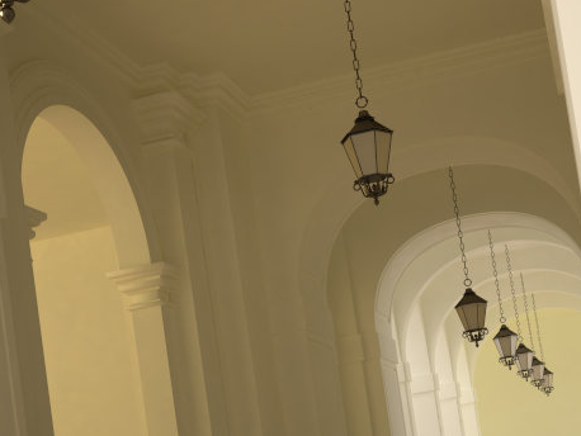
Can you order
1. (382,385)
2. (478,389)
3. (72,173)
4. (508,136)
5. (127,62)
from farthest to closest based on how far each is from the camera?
(478,389)
(382,385)
(72,173)
(508,136)
(127,62)

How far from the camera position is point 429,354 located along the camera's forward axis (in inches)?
1066

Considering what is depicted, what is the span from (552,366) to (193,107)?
2823 centimetres

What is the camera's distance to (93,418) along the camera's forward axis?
63.9 ft

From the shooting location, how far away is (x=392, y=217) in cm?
1863

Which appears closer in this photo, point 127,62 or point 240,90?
point 127,62

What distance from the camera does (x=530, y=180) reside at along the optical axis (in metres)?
18.1

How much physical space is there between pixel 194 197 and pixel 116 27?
2.22 metres

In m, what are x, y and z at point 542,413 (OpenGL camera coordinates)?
(8.95, -6.88, -38.60)

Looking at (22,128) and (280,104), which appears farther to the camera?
(280,104)

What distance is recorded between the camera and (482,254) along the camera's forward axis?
26.8 metres

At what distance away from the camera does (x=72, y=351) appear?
19.8 m

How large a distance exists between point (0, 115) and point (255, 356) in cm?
500

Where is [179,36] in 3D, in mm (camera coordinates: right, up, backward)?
(-1182, 1912, -12567)

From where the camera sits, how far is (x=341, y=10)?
40.9 ft

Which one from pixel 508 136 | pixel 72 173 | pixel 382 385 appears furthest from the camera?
pixel 382 385

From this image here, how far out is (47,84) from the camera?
11.0 metres

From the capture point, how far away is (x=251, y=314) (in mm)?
13433

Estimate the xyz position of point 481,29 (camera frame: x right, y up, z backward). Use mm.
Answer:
(2242, 2163, -13489)

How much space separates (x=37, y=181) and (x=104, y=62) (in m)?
5.11

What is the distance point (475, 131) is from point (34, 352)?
6.90 meters

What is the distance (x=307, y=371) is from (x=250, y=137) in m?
3.12
